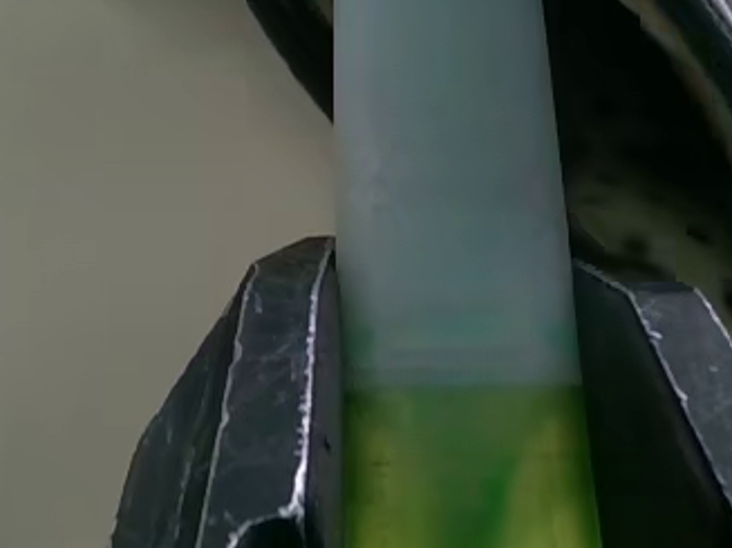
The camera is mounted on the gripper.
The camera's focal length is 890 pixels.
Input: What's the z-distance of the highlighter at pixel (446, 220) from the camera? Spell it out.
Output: Nine centimetres.
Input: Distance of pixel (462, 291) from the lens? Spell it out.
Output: Nine centimetres.
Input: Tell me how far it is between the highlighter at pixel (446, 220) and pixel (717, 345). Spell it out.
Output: Three centimetres.
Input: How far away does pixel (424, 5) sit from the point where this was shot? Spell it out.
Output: Nine centimetres.
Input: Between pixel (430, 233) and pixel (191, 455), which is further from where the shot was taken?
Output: Pixel (430, 233).
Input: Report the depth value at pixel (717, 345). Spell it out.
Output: Seven centimetres.
